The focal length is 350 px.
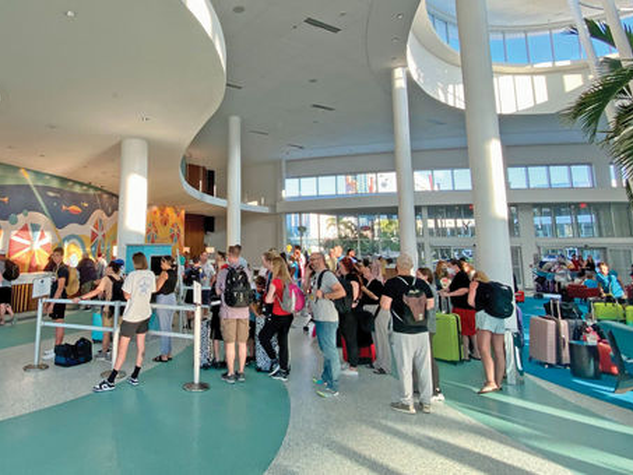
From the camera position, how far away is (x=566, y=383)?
4.51 meters

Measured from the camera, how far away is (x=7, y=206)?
399 inches

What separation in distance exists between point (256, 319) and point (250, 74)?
350 inches

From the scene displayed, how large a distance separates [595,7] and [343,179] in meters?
13.0

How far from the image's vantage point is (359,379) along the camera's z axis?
181 inches

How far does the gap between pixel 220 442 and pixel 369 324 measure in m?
2.86

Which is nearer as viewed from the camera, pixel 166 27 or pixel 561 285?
pixel 166 27

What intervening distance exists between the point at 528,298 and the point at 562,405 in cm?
1360

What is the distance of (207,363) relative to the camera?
5051 millimetres

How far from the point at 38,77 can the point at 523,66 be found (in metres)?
16.3

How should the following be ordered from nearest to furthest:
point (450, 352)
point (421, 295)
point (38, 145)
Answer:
point (421, 295) → point (450, 352) → point (38, 145)

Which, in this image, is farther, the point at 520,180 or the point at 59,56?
the point at 520,180

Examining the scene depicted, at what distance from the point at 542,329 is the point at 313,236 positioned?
16.6m

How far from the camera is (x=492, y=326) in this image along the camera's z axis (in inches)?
162

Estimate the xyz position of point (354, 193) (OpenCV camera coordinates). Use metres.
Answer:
(2.19, -2.60, 20.62)

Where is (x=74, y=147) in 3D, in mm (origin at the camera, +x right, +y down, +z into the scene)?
(-6299, -2343, 8873)

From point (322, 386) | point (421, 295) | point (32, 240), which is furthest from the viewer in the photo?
point (32, 240)

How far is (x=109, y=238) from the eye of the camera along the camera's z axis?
13.9 metres

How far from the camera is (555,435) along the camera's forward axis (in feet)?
10.2

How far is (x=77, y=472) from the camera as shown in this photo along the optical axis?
95.7 inches

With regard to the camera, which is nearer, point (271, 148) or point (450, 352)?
point (450, 352)

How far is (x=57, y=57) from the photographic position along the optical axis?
4978mm

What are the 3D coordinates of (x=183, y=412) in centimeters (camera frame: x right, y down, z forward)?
(-134, 176, 345)
